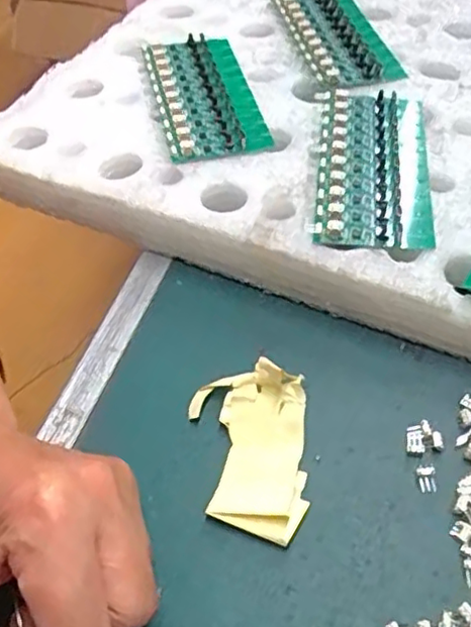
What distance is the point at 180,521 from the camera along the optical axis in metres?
0.282

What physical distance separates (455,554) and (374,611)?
42mm

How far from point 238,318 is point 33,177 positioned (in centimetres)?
15.2

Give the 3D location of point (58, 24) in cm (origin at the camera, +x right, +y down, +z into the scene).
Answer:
(-41.2, -67.2, 157.5)

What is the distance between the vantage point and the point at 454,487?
281mm

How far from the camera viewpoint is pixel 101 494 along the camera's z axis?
221 mm

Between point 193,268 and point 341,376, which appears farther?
point 193,268

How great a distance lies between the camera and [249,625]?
249 millimetres

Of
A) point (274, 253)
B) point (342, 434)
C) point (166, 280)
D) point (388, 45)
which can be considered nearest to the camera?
point (342, 434)

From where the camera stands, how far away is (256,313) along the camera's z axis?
14.18 inches

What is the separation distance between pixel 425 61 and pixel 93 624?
1.382ft

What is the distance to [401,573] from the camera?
0.260 metres

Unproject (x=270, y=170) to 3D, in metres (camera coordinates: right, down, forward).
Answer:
(0.020, -0.084, 0.388)

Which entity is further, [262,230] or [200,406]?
[262,230]

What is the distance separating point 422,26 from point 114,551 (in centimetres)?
45.2

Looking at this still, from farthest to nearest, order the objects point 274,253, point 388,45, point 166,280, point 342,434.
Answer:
point 388,45, point 166,280, point 274,253, point 342,434

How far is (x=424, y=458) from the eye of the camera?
292mm

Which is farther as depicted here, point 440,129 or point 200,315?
point 440,129

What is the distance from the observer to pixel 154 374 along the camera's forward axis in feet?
1.112

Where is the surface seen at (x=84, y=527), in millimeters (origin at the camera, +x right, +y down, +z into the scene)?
(-49, 70, 211)

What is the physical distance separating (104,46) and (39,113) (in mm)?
85

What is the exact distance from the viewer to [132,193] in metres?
0.375

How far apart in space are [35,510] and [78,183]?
0.759 ft
